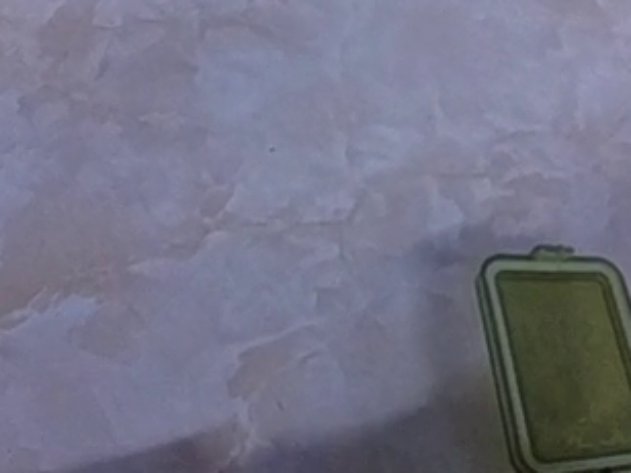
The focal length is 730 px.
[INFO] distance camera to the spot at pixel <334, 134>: 0.154 m
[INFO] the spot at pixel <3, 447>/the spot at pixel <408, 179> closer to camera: the spot at pixel <3, 447>
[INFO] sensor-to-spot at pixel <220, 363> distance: 0.123 m
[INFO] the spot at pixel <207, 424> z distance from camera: 0.117 m
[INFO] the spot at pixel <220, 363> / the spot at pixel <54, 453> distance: 0.032 m
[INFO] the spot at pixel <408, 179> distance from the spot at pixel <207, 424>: 0.067 m
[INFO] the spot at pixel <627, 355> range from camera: 0.115 m
